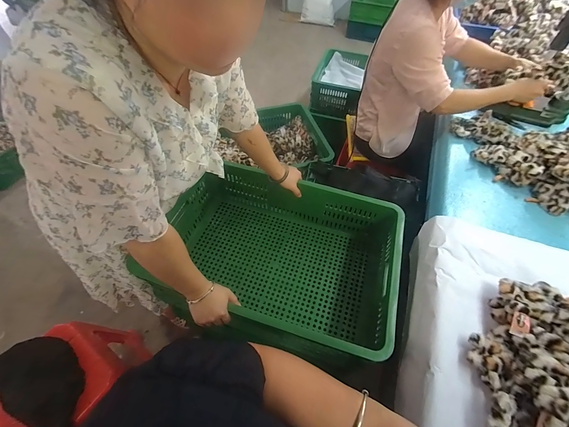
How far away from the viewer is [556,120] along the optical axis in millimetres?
907

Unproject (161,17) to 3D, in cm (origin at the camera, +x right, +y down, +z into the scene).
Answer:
(-12.8, -20.3, 27.7)

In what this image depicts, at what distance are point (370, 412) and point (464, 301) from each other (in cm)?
29.0

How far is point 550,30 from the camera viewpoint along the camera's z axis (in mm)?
1044

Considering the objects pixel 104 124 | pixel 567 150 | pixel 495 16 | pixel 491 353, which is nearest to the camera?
pixel 104 124

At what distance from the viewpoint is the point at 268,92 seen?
2.50 m

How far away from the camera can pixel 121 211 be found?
37.6cm

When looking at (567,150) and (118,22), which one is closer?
(118,22)

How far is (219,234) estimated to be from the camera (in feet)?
2.92

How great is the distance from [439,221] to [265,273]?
49.4 centimetres

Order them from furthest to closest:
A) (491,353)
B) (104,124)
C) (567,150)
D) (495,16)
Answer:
(495,16) > (567,150) > (491,353) > (104,124)

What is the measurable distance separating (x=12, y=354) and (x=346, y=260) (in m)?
0.94

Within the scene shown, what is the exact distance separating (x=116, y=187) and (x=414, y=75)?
90.6 cm

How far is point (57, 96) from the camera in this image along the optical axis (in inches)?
10.66

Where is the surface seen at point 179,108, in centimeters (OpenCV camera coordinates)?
(-16.6, -16.6, 42.4)

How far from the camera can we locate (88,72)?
0.27 metres

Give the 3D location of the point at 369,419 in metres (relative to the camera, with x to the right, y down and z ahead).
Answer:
(0.120, 0.292, 0.379)

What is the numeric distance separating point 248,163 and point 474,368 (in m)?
0.92

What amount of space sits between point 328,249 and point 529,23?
4.082 feet

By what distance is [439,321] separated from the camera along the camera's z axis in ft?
1.66

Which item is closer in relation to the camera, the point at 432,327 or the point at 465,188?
the point at 432,327

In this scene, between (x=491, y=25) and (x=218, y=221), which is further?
(x=491, y=25)

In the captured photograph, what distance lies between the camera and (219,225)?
910 millimetres
